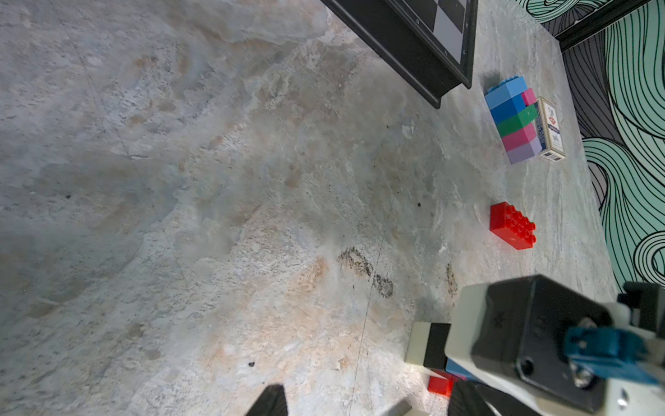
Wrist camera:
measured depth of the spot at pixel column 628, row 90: 58.9 cm.
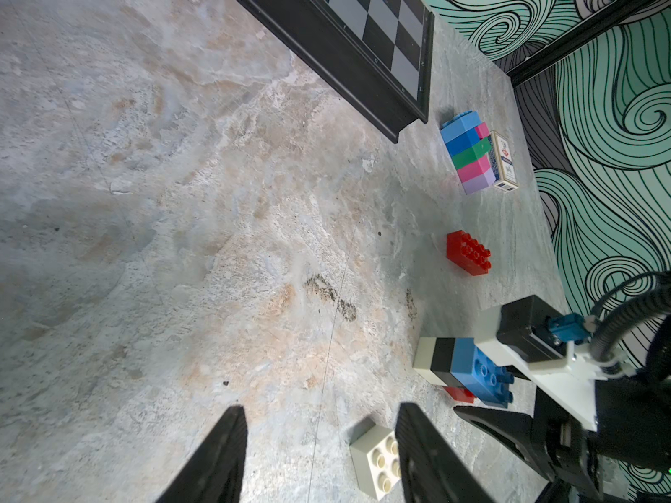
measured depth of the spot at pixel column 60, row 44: 15.0 cm.
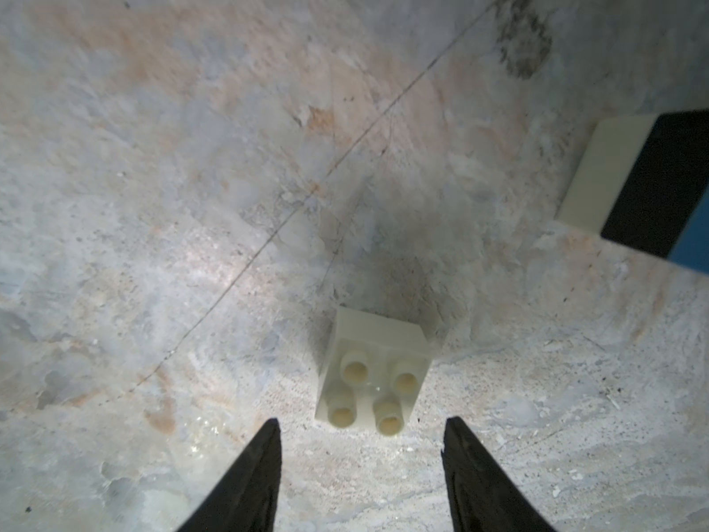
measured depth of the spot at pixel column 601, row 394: 13.3 cm.
